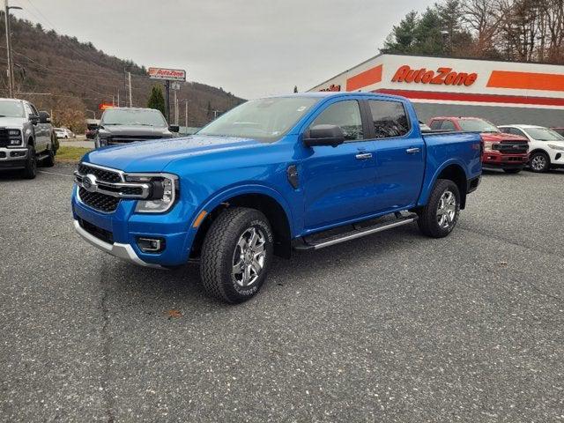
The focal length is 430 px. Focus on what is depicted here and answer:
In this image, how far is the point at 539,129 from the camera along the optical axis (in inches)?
612

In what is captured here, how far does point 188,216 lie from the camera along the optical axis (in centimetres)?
311

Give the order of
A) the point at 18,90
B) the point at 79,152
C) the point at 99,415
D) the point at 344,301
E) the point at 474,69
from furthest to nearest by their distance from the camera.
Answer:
the point at 18,90, the point at 474,69, the point at 79,152, the point at 344,301, the point at 99,415

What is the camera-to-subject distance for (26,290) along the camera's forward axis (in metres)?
3.71

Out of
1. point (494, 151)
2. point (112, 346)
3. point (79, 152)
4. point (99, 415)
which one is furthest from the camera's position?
point (79, 152)

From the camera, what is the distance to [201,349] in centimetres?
286

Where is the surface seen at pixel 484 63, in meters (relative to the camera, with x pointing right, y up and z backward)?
(11.40, 8.32, -24.39)

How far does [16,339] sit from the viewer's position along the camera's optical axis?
2.90m

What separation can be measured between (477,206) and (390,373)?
654 cm

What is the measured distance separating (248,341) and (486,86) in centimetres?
2612

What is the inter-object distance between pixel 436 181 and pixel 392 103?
1.23 metres

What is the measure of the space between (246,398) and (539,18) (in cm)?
4740

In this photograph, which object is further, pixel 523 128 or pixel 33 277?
pixel 523 128

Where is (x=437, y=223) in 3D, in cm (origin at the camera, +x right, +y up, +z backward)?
(202, -15, -561)

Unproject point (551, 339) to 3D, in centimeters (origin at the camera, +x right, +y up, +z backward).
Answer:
(194, -92, -311)

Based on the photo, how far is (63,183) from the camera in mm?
9672

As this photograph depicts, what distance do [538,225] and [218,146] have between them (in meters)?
5.66

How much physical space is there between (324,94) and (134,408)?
334cm

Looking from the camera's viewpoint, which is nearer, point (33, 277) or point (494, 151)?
point (33, 277)

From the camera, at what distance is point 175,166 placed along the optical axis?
3115mm

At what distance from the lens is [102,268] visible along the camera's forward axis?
4312mm

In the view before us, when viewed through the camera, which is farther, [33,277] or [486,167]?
[486,167]

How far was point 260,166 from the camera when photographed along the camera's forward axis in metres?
3.52
